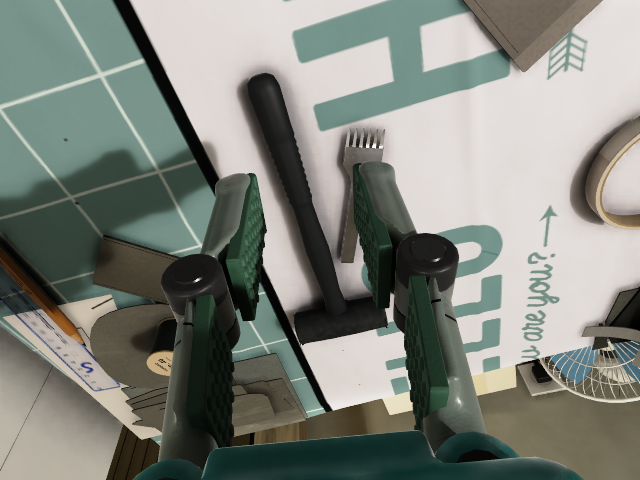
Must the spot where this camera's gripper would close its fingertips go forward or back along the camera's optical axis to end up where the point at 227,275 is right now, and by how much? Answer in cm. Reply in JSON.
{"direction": "back", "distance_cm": 2.0}

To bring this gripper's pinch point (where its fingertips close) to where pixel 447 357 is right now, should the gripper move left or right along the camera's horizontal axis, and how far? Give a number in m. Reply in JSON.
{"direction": "right", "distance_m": 0.028}

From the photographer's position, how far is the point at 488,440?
2.63 inches

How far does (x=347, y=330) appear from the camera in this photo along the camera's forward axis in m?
0.304

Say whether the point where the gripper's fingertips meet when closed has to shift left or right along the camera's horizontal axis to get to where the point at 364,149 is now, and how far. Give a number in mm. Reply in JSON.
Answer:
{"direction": "right", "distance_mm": 29}

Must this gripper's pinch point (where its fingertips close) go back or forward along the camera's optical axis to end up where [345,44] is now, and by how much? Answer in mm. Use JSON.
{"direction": "forward", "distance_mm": 71}

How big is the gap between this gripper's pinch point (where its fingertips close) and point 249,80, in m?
0.106

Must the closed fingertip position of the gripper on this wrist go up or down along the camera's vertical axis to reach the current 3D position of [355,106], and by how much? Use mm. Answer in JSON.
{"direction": "up", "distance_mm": 67}

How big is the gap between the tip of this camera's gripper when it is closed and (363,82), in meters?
0.116

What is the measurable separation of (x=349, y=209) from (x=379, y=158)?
0.038 meters

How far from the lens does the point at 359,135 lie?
0.238 metres

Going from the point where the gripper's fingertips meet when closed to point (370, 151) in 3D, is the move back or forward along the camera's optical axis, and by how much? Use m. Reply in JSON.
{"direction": "forward", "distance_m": 0.102}

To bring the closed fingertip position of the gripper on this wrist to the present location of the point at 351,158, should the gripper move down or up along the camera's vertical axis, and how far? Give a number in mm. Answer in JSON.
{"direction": "up", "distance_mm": 41}

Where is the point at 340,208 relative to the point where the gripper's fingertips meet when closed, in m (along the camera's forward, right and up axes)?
(0.132, 0.017, 0.015)

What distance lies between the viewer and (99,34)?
198 millimetres

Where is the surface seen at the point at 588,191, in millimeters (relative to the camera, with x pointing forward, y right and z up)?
(265, 169, 31)

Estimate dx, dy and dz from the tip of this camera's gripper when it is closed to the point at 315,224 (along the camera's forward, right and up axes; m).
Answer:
(0.121, 0.001, 0.004)

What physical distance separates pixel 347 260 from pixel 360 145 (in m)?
0.085

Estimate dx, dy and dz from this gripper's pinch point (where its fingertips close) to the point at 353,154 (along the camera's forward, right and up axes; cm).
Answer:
(10.2, 2.3, 4.3)

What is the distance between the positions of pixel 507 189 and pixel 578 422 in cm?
94.5
